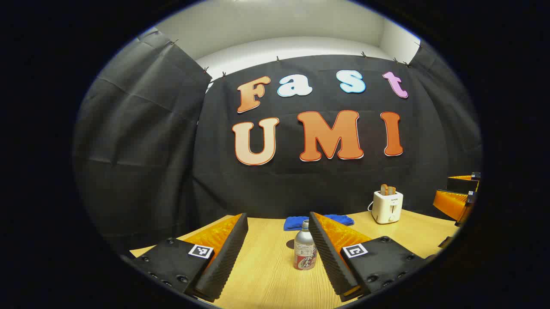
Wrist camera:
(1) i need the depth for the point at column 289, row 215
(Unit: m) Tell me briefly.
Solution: Roughly 0.704 meters from the viewpoint.
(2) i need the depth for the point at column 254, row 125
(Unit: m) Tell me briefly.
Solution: Roughly 0.810 meters from the viewpoint.
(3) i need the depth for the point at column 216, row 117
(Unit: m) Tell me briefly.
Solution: Roughly 0.890 meters from the viewpoint.
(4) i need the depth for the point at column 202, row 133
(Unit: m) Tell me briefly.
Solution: Roughly 0.860 meters from the viewpoint.
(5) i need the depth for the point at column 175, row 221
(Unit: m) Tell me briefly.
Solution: Roughly 0.517 meters from the viewpoint.
